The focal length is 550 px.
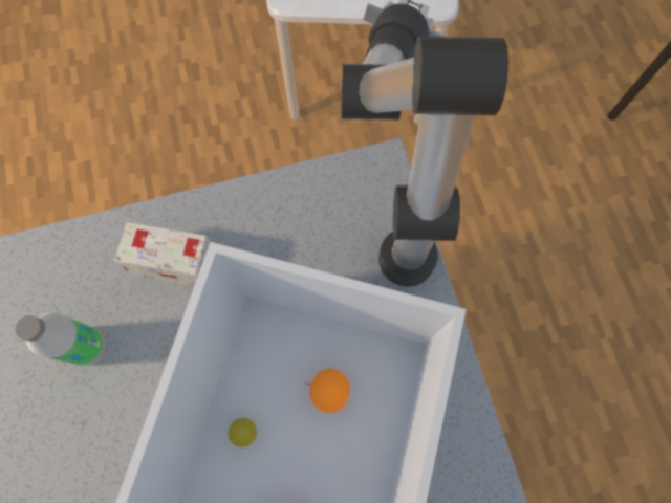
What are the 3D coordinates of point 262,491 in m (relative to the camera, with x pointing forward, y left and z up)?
(0.754, 0.100, -0.330)

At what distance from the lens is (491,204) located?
62.80 inches

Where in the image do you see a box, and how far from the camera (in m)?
(161, 253), 0.780 m

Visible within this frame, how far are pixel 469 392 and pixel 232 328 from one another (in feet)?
1.168

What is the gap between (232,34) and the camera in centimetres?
178.6

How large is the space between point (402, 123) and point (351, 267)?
943mm

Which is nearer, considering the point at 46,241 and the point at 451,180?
the point at 451,180

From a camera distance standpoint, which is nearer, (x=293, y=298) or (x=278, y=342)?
(x=293, y=298)

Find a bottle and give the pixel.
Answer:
(61, 339)

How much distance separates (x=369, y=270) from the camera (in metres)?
0.852

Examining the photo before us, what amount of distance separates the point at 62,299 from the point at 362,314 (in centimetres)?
46.6

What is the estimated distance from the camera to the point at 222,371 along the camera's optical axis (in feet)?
2.638

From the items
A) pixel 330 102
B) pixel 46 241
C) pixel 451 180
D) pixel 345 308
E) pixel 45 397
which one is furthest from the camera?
pixel 330 102

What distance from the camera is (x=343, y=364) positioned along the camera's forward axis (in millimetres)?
806

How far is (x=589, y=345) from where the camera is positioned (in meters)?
1.469

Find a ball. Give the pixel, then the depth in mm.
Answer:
(242, 432), 740 mm

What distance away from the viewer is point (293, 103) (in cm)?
160.0

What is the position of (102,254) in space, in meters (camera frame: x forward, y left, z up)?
(0.864, 0.367, -0.004)

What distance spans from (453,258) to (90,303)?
100.0cm

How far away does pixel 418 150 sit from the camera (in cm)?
55.9
